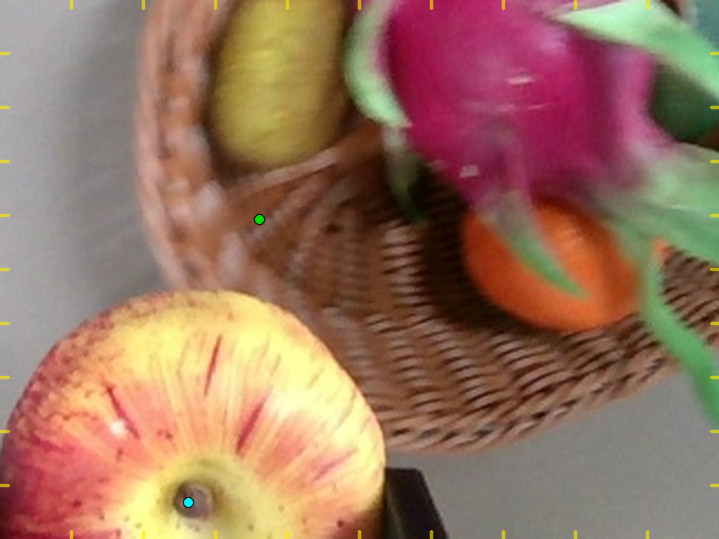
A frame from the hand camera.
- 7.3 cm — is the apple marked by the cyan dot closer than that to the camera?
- No.
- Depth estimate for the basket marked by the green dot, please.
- 33.1 cm.
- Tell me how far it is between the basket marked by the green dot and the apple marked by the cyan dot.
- 20.4 cm.
